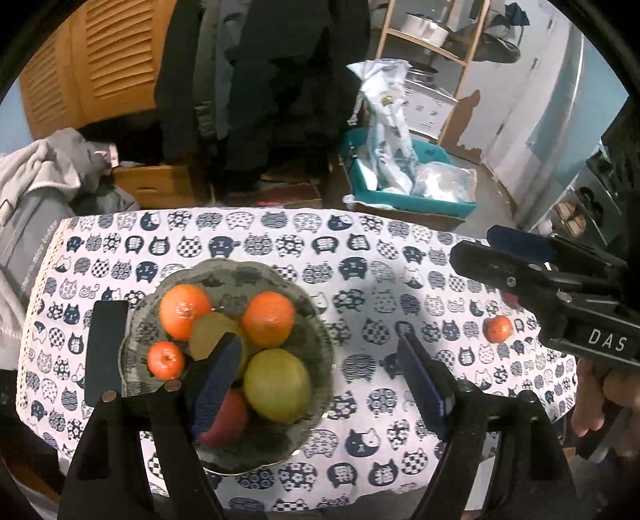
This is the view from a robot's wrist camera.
does the spot at [367, 217] exceed 22 inches in distance from the camera no
What distance is the spot at [294, 232] from the camera at? 14.3 inches
does the spot at [433, 455] sit further than 20 inches away from the lens no
How far into the scene is the spot at [117, 186], counting from the camera? 24.0 inches
The spot at [444, 290] — depth? 14.6 inches
